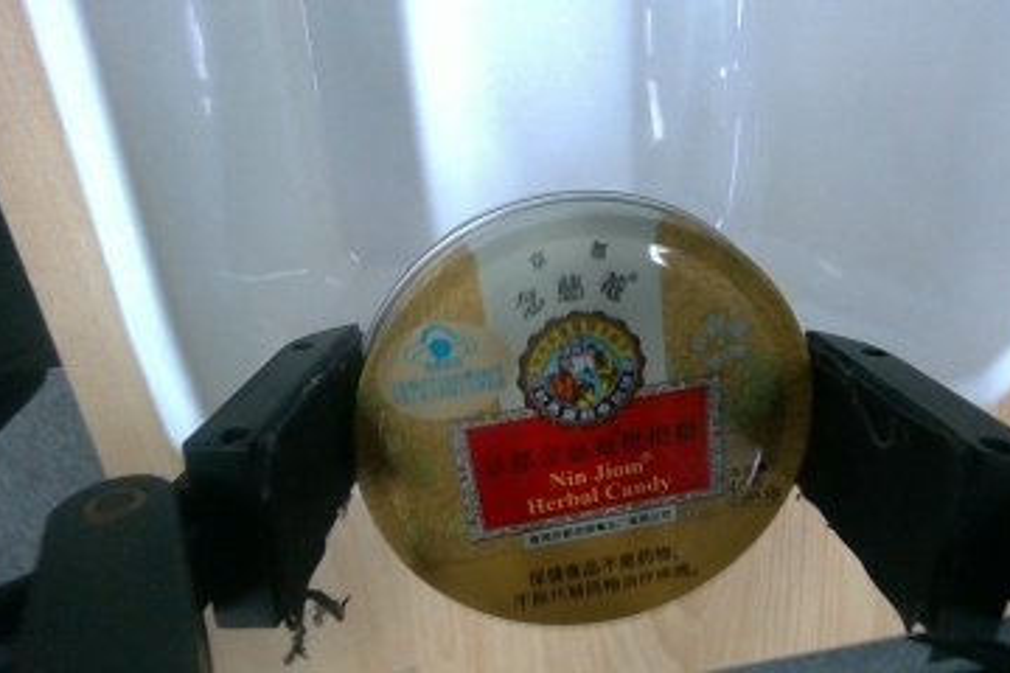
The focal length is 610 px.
I'd like to know the distance between the red label at pixel (551, 469) and the round tin at pixel (584, 408).
=> 10 millimetres.
How wide should I open the fingers to get around the round tin at pixel (584, 408)?
=> 66 millimetres.
Looking at this photo, what's the depth of the round tin at pixel (584, 408)?
=> 85 millimetres.
